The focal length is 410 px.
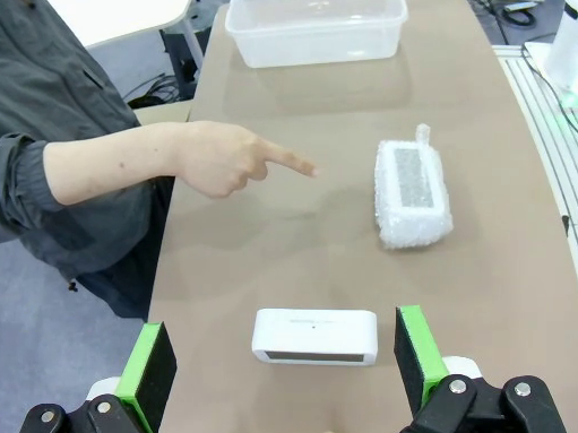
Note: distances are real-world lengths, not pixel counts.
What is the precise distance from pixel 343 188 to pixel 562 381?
41.1 centimetres

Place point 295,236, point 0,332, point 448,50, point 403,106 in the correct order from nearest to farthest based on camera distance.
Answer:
point 295,236 → point 403,106 → point 448,50 → point 0,332

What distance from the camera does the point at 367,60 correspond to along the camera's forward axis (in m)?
0.73

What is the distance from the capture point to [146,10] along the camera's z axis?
3.200 ft

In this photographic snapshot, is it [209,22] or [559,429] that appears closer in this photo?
[559,429]

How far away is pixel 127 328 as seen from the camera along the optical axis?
5.062 feet

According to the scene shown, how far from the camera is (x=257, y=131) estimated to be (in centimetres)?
67.7

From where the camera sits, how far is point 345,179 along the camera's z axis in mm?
603

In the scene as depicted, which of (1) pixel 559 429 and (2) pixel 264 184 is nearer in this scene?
(1) pixel 559 429

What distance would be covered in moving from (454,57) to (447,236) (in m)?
0.40

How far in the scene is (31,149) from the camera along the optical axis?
0.40m

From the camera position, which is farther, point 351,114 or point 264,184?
point 351,114

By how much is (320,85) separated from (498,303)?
1.547ft

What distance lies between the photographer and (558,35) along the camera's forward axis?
0.76 metres

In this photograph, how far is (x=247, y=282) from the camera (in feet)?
1.78

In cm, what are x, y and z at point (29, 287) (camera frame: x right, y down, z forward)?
(-124.7, 35.0, 169.2)

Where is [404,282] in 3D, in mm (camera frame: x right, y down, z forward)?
(148, 84, 510)

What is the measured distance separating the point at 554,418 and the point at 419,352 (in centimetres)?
4.5

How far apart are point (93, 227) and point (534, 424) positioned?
2.094ft

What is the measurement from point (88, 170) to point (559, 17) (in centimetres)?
301.1

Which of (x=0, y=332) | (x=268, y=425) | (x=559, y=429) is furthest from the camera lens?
(x=0, y=332)

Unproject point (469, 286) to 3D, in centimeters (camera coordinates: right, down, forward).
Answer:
(23.5, 9.1, 49.4)

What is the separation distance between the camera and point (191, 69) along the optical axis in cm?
189.9
